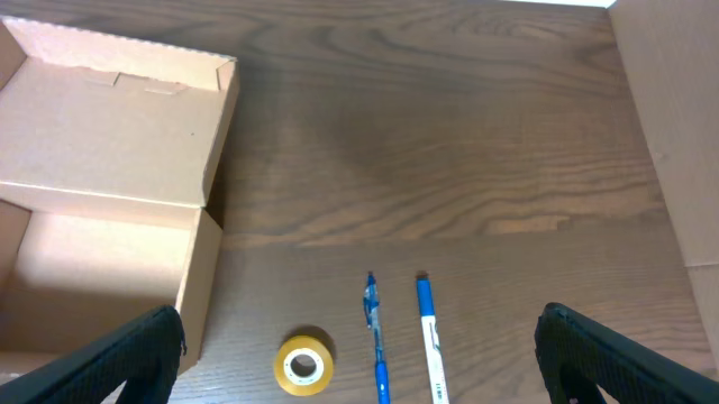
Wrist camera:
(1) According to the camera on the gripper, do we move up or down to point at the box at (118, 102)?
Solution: Up
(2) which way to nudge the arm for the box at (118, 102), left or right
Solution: Left
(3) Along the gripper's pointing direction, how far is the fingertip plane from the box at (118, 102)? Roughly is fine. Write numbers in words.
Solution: Twenty-six centimetres
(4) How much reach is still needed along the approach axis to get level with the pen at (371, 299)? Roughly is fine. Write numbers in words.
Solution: Twenty-four centimetres
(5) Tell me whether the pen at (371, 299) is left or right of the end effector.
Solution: Right
